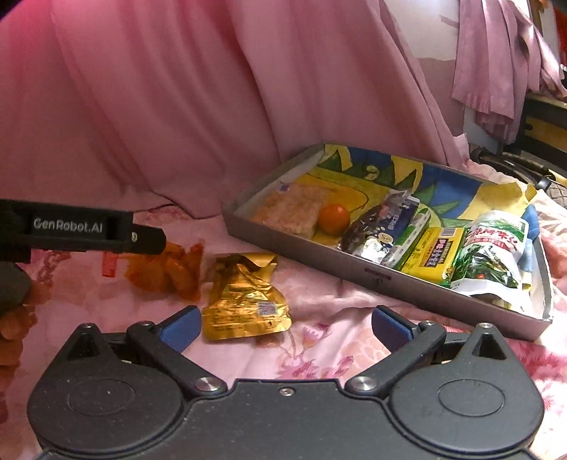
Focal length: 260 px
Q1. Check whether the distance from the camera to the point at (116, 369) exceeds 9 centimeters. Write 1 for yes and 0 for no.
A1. 0

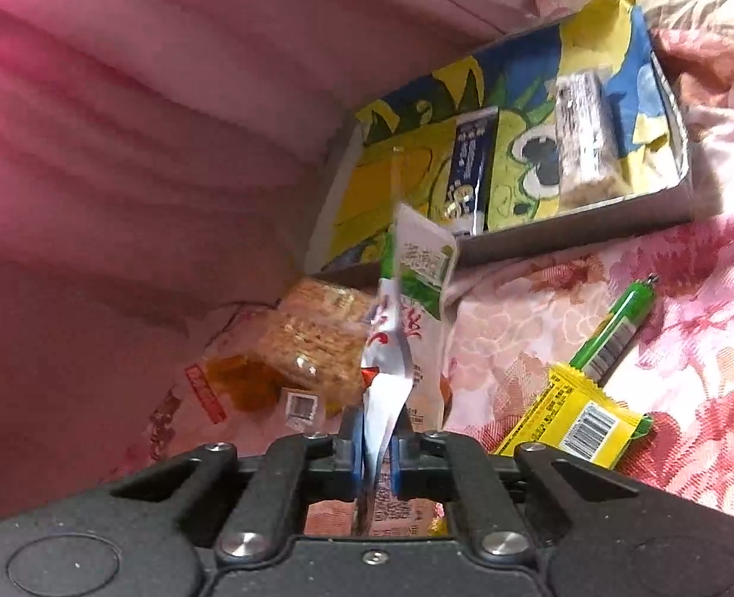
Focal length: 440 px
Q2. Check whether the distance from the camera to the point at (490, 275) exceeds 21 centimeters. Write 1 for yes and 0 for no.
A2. 1

